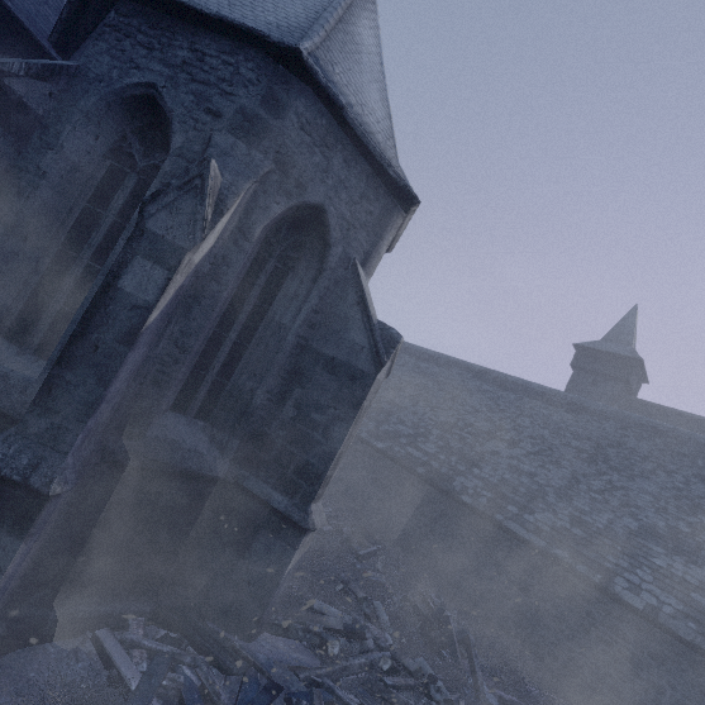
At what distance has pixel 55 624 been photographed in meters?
4.69

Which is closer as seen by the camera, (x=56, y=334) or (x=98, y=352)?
(x=98, y=352)

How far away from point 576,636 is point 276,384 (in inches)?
430

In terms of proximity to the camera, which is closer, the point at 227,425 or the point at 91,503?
the point at 91,503

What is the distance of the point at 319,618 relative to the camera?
7.15 metres

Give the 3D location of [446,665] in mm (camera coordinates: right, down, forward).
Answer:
(1876, 6309, 8374)

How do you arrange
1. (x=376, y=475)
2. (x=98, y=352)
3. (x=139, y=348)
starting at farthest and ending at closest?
(x=376, y=475) → (x=139, y=348) → (x=98, y=352)

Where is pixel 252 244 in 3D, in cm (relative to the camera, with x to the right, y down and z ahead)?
(-132, -141, 524)

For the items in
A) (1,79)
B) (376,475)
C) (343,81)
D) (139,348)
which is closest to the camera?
(139,348)

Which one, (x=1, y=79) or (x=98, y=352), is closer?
(x=98, y=352)

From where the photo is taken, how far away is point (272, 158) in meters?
5.00

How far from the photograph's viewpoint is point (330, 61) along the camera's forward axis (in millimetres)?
5726

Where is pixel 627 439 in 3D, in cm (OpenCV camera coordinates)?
(1075, 341, 1635)

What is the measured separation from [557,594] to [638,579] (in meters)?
2.05

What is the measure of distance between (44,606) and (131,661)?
120 cm

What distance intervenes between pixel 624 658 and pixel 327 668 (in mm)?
8347

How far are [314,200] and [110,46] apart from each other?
10.3 feet

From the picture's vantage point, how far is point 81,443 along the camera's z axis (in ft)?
12.6

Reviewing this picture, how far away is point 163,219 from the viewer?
370 centimetres

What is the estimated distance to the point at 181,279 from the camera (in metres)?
4.18

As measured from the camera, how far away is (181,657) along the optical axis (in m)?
5.22

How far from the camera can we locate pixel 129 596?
5.47 m

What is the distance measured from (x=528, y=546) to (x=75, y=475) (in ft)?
40.6
